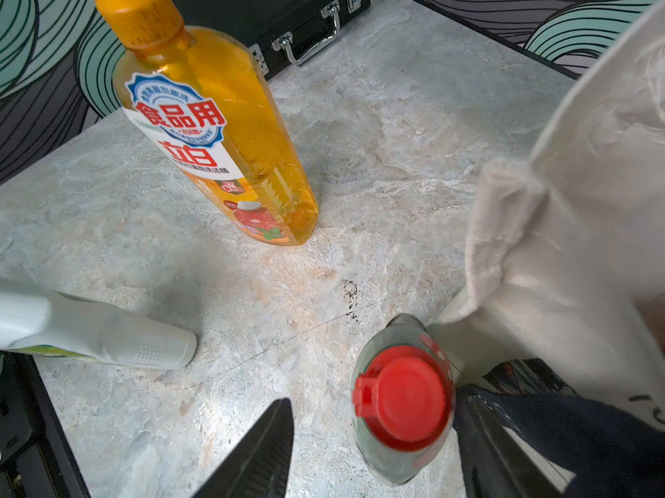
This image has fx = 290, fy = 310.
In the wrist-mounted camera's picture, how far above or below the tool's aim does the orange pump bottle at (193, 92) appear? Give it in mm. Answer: 91 millimetres up
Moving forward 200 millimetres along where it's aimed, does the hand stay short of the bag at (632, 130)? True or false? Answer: False
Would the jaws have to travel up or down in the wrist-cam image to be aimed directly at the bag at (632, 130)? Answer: Up
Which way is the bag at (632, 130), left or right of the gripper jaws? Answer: Right
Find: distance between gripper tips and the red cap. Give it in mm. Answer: ~18 millimetres
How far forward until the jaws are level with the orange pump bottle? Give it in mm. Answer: ~119 millimetres
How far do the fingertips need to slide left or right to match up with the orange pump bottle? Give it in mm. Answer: 102 millimetres left
